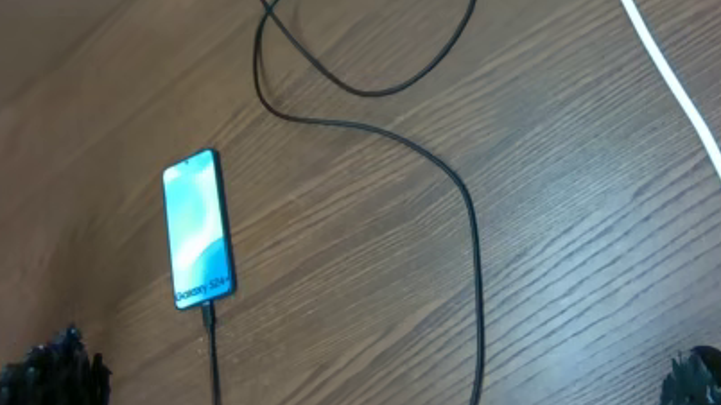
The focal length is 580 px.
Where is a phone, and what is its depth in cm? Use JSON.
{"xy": [201, 273], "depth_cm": 58.8}
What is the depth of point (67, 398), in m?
0.082
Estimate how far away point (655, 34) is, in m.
0.462
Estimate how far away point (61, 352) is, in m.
0.085
